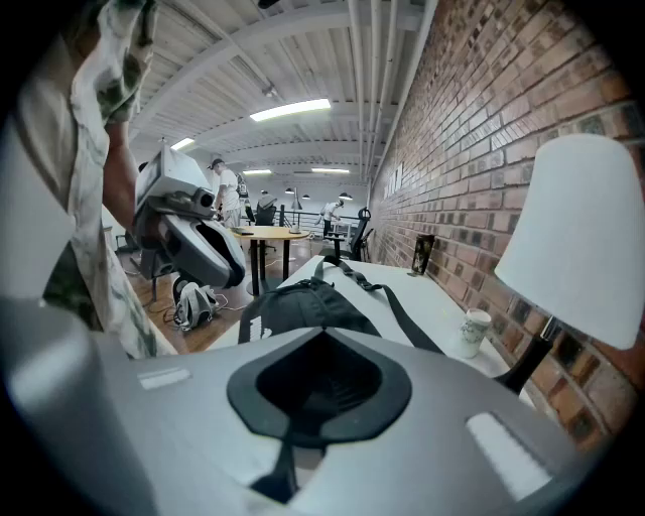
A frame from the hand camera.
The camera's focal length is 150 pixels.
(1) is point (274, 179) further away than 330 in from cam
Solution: No.
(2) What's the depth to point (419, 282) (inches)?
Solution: 22.0
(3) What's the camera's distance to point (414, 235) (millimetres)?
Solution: 915
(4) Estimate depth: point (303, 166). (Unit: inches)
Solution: 171.4
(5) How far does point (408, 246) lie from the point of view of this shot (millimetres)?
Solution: 1013
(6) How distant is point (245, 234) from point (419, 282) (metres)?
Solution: 1.496
